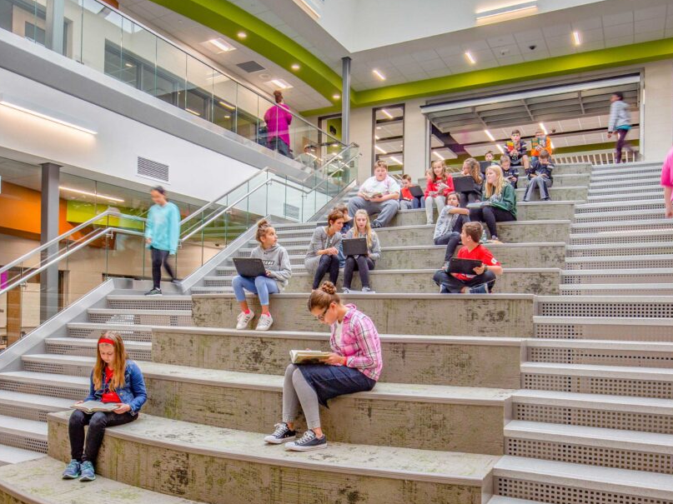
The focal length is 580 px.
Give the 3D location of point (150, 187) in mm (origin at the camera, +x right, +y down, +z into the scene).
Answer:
(-3136, -1080, 10043)

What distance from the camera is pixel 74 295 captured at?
748cm

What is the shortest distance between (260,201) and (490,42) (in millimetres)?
9093

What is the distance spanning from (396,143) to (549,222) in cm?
1360

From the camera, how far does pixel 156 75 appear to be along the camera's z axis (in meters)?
10.4

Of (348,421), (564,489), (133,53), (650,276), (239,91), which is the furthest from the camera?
(239,91)

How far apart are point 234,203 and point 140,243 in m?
1.61

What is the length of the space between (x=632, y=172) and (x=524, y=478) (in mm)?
7867

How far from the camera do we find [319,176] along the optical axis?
12414mm

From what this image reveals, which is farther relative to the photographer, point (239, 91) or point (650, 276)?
point (239, 91)

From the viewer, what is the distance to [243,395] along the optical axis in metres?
4.07

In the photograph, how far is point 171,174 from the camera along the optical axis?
34.4ft

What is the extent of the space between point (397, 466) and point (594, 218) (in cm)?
536

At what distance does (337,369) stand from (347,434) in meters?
0.43

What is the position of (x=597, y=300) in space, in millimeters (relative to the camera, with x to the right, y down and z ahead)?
(2009, 378, 4428)

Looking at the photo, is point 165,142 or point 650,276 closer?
point 650,276

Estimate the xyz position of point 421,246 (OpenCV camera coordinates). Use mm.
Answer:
(1039, -59, 7081)

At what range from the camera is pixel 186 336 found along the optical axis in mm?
5172

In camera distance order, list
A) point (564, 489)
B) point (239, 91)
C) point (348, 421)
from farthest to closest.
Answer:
point (239, 91), point (348, 421), point (564, 489)

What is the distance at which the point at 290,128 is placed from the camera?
1416cm

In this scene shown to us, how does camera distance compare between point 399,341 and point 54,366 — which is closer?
point 399,341

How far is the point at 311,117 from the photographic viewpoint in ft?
69.6

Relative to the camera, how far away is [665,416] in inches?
125
